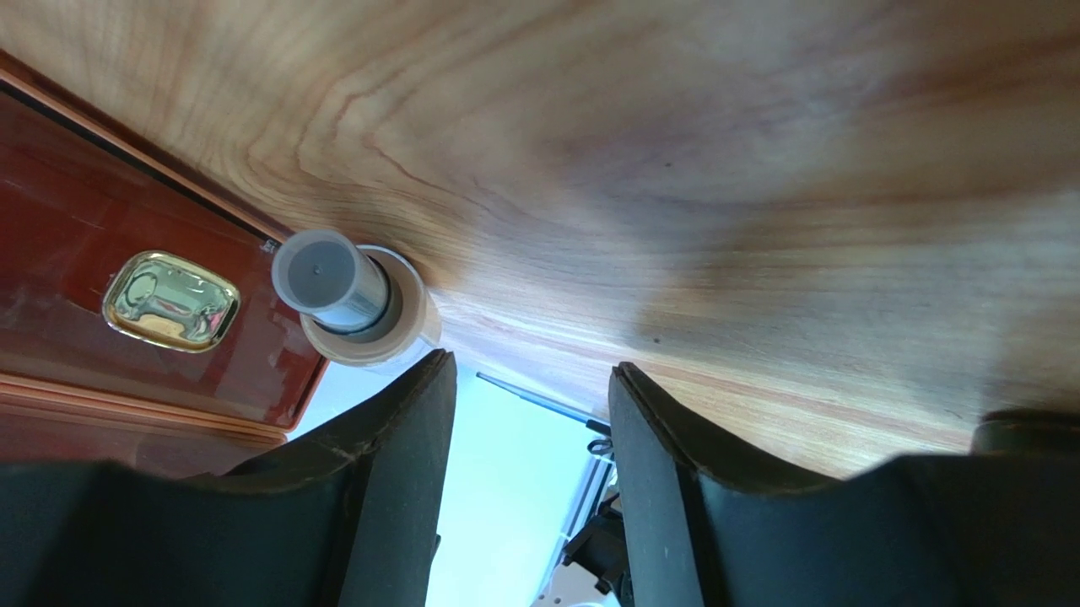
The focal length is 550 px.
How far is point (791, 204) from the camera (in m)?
0.05
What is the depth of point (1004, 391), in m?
0.07
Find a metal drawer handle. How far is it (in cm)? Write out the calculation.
Location: (170, 304)
Edges: (155, 344), (188, 261)
Size in the image = sqrt((188 - 155)^2 + (344 - 261)^2) = 89 px
Real size: about 2.7 cm
Distance from the camera = focal length * real size / size in the image = 550 * 2.7 / 89 = 16.7 cm
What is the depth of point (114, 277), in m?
0.16
